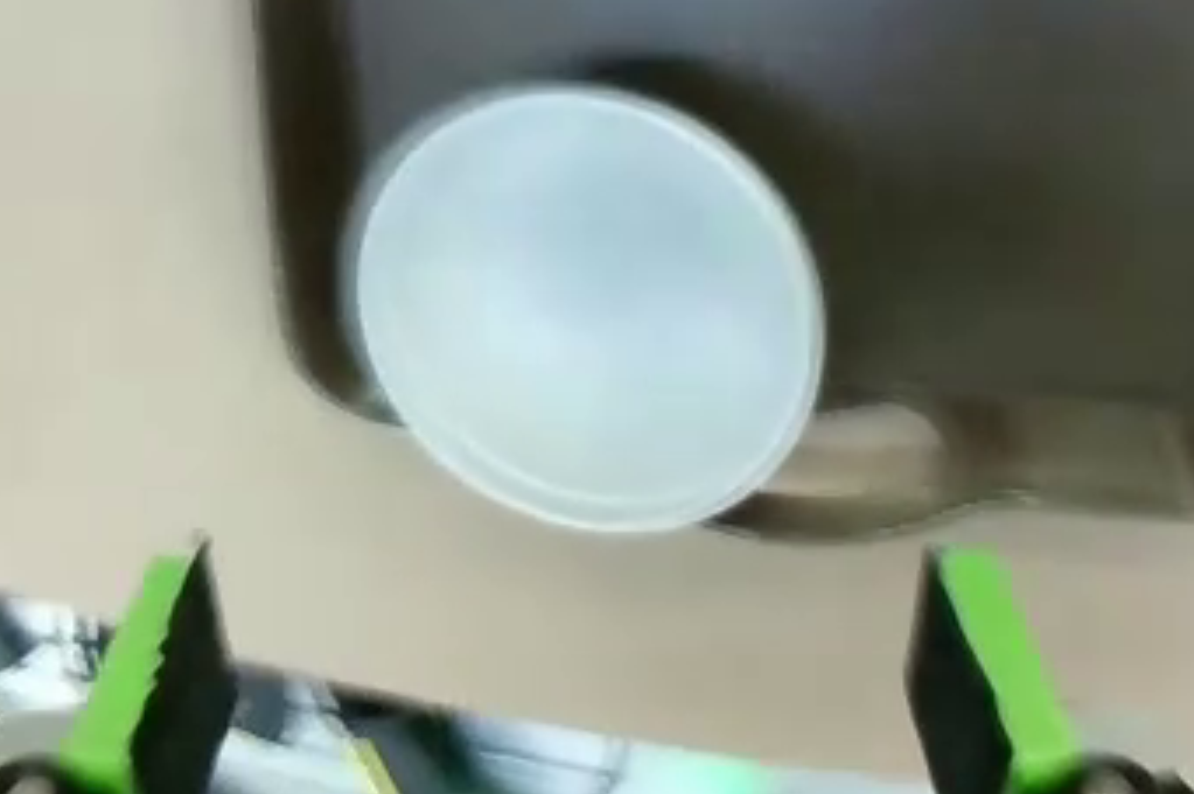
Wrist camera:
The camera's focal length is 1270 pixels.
[request] Can the hand, opened 240 millimetres, get around the white bowl near (586, 295)? Return a boolean.
[reply] True
[request] Distance of the white bowl near (586, 295) from the lens?
[reply] 339 millimetres
